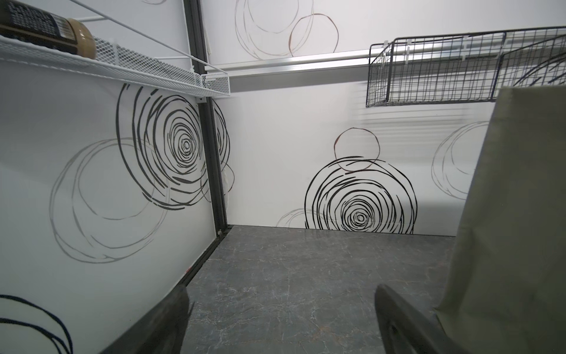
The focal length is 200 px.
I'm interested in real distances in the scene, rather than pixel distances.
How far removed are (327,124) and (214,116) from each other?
321 mm

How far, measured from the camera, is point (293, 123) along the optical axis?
563 millimetres

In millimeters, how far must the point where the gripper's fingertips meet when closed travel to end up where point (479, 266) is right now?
273

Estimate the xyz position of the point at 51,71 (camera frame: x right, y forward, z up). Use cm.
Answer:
(-28.4, 24.4, 12.5)

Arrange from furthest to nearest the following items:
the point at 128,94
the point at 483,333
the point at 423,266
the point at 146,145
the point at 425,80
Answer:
the point at 425,80 → the point at 423,266 → the point at 146,145 → the point at 128,94 → the point at 483,333

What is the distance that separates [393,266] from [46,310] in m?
0.555

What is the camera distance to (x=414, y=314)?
7.1 cm

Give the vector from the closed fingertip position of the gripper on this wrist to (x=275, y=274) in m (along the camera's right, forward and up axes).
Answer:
(-0.011, 0.313, -0.134)

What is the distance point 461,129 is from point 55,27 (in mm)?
724

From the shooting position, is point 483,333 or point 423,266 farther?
point 423,266

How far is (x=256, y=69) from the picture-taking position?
1.646 feet

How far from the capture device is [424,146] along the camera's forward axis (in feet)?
1.706

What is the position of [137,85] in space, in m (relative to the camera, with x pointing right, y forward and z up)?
(-0.264, 0.363, 0.160)

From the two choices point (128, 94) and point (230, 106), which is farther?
point (230, 106)

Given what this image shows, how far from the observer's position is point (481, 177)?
226mm

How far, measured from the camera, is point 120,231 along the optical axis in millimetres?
333

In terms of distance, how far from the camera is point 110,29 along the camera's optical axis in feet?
1.028

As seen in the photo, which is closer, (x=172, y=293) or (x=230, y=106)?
(x=172, y=293)

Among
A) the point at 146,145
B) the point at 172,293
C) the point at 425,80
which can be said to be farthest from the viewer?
the point at 425,80

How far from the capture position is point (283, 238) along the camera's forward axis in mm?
530

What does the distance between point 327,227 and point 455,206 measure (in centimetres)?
34.6

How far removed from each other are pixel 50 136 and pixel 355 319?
1.583 feet

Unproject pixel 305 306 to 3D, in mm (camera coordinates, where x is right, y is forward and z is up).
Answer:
(42, 336, -202)

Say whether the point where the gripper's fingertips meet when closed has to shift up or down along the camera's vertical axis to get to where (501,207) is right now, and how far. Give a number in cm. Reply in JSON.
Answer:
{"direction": "up", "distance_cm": 2.3}

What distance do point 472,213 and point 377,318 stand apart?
0.238 meters

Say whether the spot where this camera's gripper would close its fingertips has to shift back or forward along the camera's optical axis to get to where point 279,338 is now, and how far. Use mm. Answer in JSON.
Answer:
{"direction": "forward", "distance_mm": 193}

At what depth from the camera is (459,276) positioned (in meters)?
0.258
